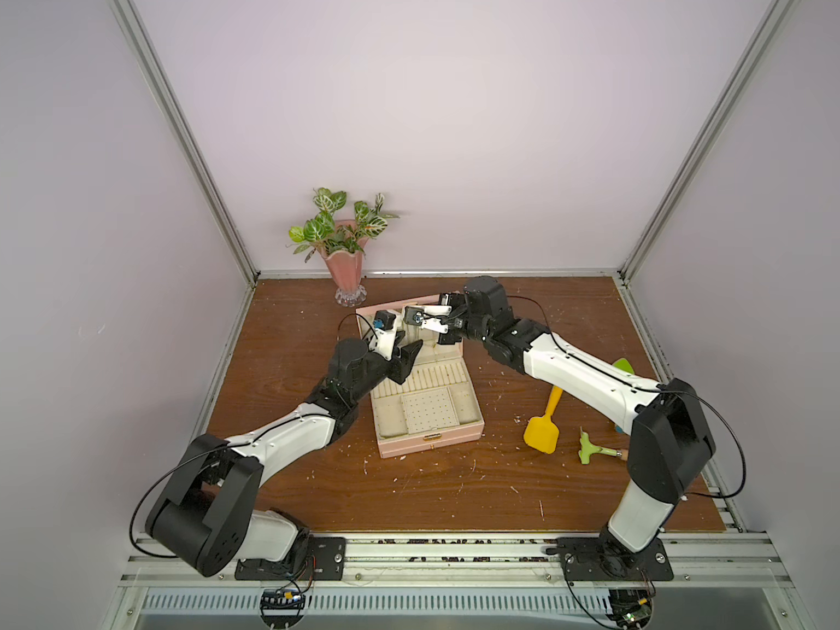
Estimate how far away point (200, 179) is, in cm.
98.4
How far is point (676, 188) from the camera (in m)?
1.005
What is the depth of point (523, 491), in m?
0.833
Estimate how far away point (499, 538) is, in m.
0.780
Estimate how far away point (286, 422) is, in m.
0.557
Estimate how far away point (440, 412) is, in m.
0.862
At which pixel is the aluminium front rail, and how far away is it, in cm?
(381, 558), 76.9 cm
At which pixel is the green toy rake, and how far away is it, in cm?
(584, 455), 86.5 cm
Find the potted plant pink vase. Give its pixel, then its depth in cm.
(341, 243), 103.4 cm
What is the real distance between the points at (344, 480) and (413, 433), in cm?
18.4
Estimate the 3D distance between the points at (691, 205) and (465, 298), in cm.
72.8
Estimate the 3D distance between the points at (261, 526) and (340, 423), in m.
0.177
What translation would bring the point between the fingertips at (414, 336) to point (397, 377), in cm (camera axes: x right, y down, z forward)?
-3.3, 7.4, -7.1
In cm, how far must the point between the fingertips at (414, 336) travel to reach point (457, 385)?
16.8
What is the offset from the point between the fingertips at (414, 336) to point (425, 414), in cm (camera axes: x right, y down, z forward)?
2.4, 17.0, 2.0
